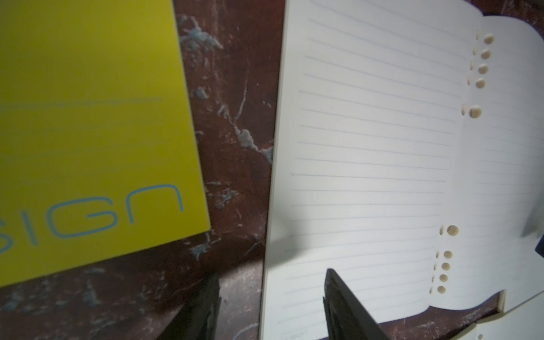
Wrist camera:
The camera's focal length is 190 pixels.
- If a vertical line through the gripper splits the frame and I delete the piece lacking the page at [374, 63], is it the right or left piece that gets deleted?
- left
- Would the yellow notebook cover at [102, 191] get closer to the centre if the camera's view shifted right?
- no
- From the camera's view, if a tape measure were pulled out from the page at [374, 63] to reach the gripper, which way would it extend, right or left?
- left
